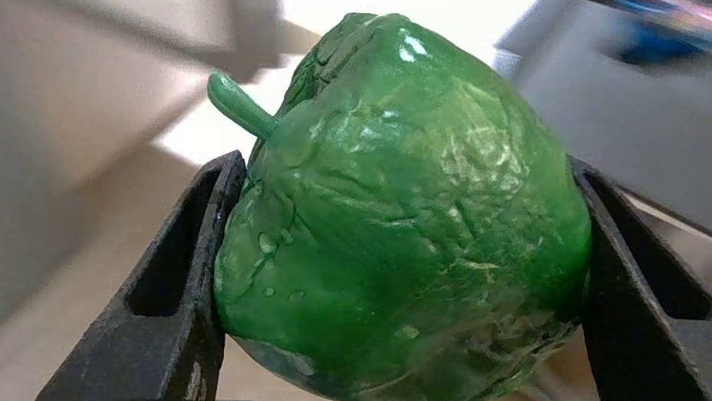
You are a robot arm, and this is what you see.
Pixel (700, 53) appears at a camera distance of 0.505 m.
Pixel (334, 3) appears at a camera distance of 0.502 m.
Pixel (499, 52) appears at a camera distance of 0.477 m.
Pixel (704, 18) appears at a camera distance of 0.525 m.
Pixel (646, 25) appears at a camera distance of 0.492 m.
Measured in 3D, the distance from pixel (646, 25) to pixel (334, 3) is 0.317 m.
